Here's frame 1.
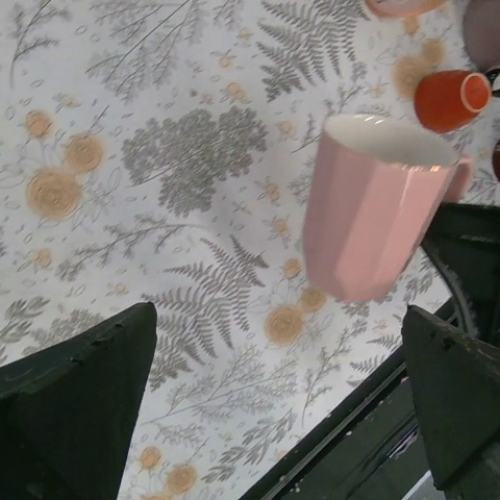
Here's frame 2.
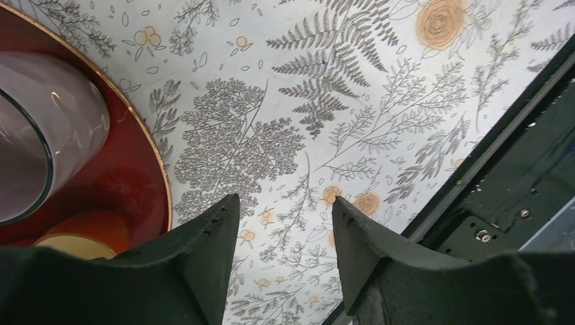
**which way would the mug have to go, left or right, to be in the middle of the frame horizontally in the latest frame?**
Right

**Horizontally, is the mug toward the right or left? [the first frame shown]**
Right

